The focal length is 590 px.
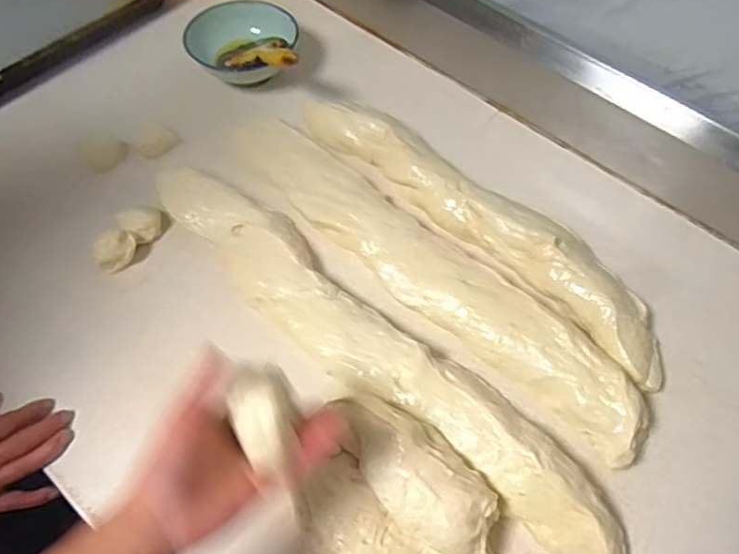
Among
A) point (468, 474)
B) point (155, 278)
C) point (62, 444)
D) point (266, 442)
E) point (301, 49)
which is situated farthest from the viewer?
point (301, 49)

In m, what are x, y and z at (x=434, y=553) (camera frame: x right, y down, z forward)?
(0.058, 0.244, 0.522)

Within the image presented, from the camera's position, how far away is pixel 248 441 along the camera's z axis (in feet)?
1.390

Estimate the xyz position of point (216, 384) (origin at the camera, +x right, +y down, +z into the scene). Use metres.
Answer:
(-0.109, 0.077, 0.430)

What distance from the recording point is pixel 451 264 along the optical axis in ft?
2.266

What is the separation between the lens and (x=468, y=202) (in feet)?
2.371

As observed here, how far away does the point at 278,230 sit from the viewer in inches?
27.92

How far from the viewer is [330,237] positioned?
730mm

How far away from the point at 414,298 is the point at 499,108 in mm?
375

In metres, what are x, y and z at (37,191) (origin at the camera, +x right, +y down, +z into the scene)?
(-0.445, -0.115, 0.822)

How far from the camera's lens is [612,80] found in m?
0.744

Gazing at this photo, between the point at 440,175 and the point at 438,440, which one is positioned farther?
the point at 440,175

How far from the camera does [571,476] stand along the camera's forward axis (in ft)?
1.798

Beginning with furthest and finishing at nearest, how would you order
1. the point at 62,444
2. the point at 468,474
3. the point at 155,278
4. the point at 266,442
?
the point at 155,278, the point at 62,444, the point at 468,474, the point at 266,442

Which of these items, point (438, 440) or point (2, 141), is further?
point (2, 141)

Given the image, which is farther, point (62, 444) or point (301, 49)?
point (301, 49)

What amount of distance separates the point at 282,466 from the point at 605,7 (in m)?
0.643

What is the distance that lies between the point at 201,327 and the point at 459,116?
483 millimetres

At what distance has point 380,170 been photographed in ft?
2.634

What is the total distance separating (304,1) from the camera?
99.1cm

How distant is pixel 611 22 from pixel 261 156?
18.62 inches

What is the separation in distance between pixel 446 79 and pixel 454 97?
0.157 ft

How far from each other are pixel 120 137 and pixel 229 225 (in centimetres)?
24.1
